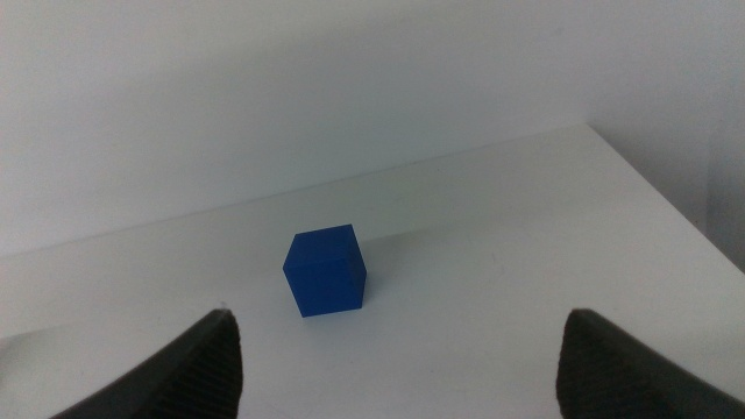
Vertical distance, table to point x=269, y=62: 6.1 inches.
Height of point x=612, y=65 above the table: 2.6 inches.
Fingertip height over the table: 7.1 inches.
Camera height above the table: 10.4 inches.
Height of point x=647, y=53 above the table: 2.8 inches.
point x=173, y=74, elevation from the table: 6.5 inches.
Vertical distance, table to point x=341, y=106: 3.4 inches.
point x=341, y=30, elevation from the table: 6.7 inches.
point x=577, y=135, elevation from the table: 0.0 inches.
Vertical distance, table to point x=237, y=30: 7.7 inches.
